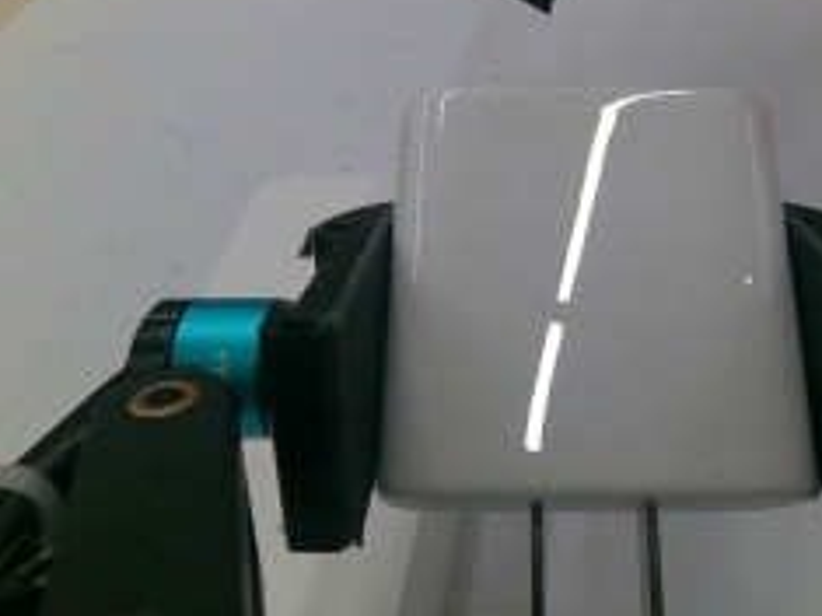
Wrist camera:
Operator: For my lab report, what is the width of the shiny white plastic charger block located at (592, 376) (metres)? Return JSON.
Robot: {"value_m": 0.050}
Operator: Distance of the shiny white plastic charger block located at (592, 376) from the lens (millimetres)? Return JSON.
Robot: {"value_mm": 91}
